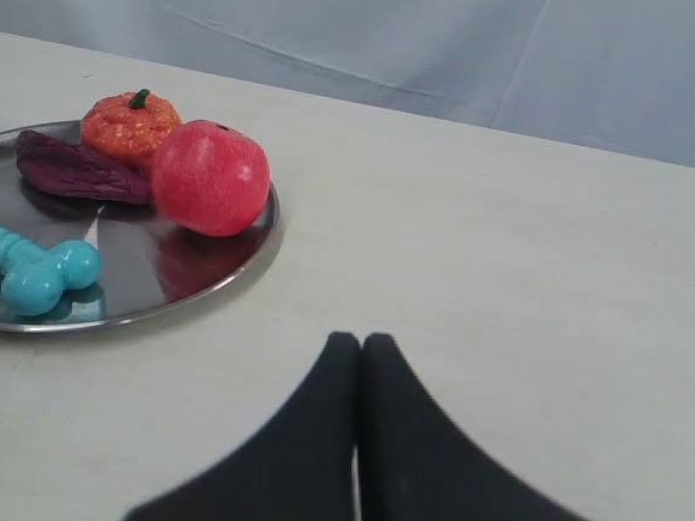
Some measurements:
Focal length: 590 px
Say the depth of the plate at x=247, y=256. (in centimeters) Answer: The camera is 41.1 cm from the plate at x=247, y=256.
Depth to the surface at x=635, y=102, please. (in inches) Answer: Its depth is about 33.2 in.
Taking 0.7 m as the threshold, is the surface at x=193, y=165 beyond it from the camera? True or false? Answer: False
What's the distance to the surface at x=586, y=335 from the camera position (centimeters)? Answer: Somewhere near 40.6 cm.
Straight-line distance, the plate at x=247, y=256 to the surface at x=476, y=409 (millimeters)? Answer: Approximately 180 mm.
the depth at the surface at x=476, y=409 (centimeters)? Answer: Looks like 34.4 cm.
